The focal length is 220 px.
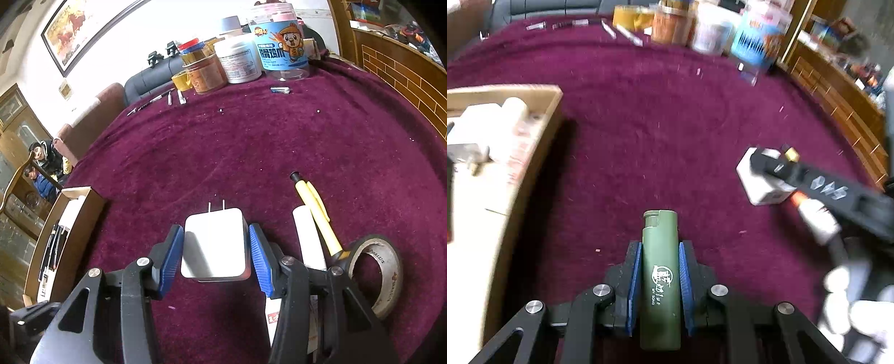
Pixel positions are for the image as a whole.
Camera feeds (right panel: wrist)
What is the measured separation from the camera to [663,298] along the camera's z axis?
0.094 metres

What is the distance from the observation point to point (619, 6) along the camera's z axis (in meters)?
0.991

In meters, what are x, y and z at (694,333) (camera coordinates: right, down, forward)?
(0.009, 0.052, 0.063)

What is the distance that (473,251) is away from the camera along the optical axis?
10.3 centimetres

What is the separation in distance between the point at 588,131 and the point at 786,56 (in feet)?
5.005

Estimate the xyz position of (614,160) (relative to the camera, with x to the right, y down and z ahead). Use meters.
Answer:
(-0.048, -0.018, 0.183)

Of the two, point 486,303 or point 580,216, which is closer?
point 486,303

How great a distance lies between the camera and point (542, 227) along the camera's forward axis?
5.22 inches

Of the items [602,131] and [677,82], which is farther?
[677,82]

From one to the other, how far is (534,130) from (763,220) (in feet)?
0.719

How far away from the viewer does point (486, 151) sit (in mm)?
139

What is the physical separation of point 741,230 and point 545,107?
210 mm

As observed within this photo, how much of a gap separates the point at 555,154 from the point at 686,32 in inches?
14.70

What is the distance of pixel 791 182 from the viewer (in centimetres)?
12.0

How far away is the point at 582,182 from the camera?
163 mm

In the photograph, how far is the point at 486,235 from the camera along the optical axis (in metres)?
0.113

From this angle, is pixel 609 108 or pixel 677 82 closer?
pixel 609 108
